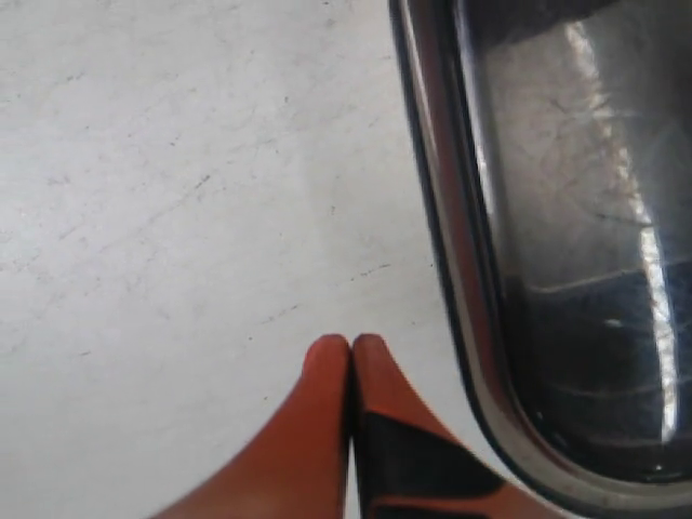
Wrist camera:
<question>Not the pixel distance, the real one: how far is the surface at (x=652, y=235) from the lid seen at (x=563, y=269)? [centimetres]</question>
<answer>3.0 cm</answer>
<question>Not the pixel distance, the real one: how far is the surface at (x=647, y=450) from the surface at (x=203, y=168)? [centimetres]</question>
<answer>18.2 cm</answer>
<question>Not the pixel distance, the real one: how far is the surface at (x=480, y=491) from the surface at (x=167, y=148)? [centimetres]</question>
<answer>14.7 cm</answer>
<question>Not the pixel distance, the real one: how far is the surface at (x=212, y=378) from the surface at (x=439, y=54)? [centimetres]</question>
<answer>13.6 cm</answer>
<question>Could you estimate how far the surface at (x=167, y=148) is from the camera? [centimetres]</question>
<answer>17.6 cm</answer>
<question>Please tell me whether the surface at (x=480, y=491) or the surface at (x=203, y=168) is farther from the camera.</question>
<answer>The surface at (x=203, y=168)</answer>
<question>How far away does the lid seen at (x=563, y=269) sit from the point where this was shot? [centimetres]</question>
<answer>17.7 cm</answer>
